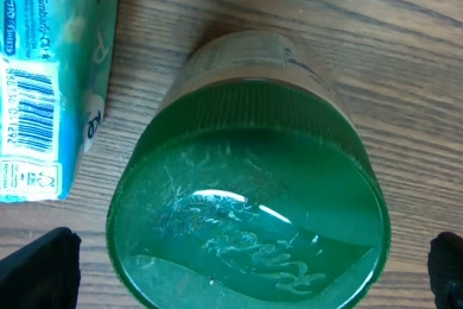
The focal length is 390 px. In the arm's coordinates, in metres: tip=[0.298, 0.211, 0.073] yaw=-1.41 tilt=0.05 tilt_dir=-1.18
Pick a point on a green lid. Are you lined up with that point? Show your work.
Green lid: pixel (248, 219)
Going straight down, the gripper lands at: (263, 250)
Gap right in the picture ≈ -0.003 m
Gap up in the picture ≈ 0.014 m
Picture right, in the arm's axes = (cos(yaw), sin(yaw)) = (cos(-1.41), sin(-1.41)) = (0.160, -0.987)
Picture up, in the arm's axes = (-sin(yaw), cos(yaw)) = (0.987, 0.160)
Move = gap right × picture right + gap up × picture up = -0.003 × (0.160, -0.987) + 0.014 × (0.987, 0.160) = (0.013, 0.005) m
Target = tip + move = (0.298, 0.211) + (0.013, 0.005) = (0.311, 0.216) m
Length of the move = √(0.013² + 0.005²) = 0.014 m
Lined up (within 0.02 m)? 0.014 < 0.02, so yes
